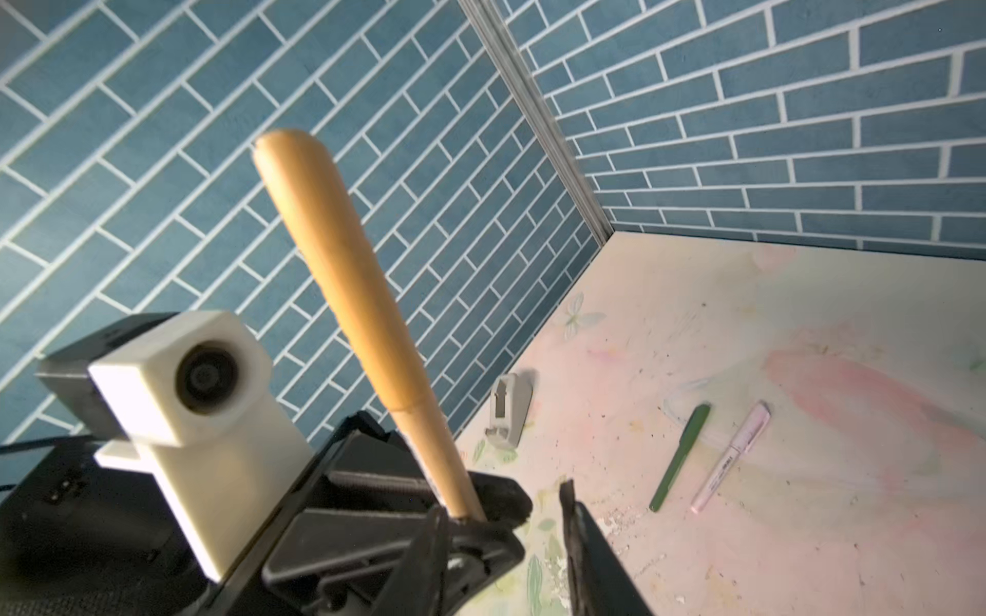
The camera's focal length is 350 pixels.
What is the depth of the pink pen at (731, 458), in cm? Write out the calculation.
Physical size ≈ 14.0 cm
Edge pixels: (696, 513), (766, 406)
Size in the image = √((766 - 696)² + (513 - 406)²) = 128 px
Distance from the camera = focal length × physical size / size in the image = 350 × 14.0 / 128 = 38.3 cm
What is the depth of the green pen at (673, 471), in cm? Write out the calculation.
Physical size ≈ 14.0 cm
Edge pixels: (655, 511), (704, 403)
Size in the image = √((704 - 655)² + (511 - 403)²) = 119 px
Distance from the camera = focal length × physical size / size in the image = 350 × 14.0 / 119 = 41.2 cm
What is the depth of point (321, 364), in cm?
58.2
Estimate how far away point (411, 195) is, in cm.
58.9
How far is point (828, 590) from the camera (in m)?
0.30
